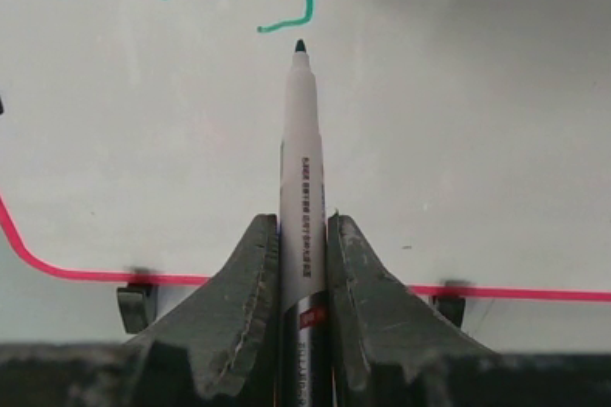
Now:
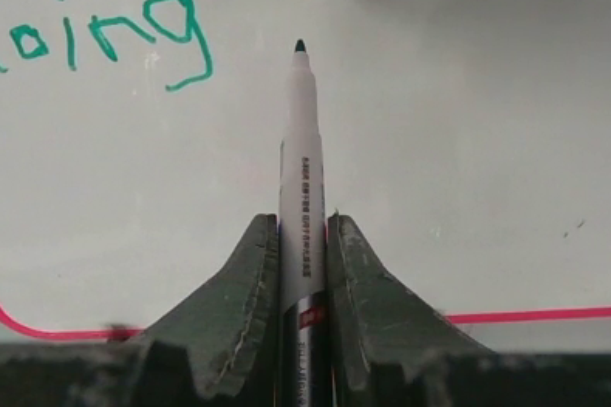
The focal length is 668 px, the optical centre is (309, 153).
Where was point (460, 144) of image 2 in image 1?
[537, 120]
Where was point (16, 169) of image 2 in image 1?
[75, 96]
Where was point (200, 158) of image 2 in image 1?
[273, 106]
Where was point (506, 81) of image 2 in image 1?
[600, 62]
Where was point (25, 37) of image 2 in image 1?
out of view
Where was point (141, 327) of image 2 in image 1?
[166, 272]
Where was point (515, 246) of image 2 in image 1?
[561, 226]
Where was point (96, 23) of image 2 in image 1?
out of view
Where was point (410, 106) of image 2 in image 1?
[499, 76]
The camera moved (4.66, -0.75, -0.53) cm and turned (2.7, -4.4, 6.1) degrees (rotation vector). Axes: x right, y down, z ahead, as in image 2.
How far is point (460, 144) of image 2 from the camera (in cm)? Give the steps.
In image 1: (537, 120)
Lens distortion: small
Without the rotation = (537, 120) rotated by (-2.7, 4.4, -6.1) degrees = (592, 123)
Parallax in x = 592 − 460 = 132 px
Pixels from centre = 592 − 309 = 283 px
Depth = (focal length × move right − pixels from centre × move ahead) / parallax = (668 × 4.66 − 283 × (-0.53)) / 132 = (3112.88 − (-149.99)) / 132 = 3262.87 / 132 = 24.7 cm
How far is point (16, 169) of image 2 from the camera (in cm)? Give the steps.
In image 1: (75, 96)
Lens distortion: small
Without the rotation = (75, 96) rotated by (-2.7, 4.4, -6.1) degrees = (129, 150)
Parallax in x = 129 − 16 = 113 px
Pixels from centre = 129 − 309 = -180 px
Depth = (focal length × move right − pixels from centre × move ahead) / parallax = (668 × 4.66 − (-180) × (-0.53)) / 113 = (3112.88 − 95.4) / 113 = 3017.48 / 113 = 26.7 cm
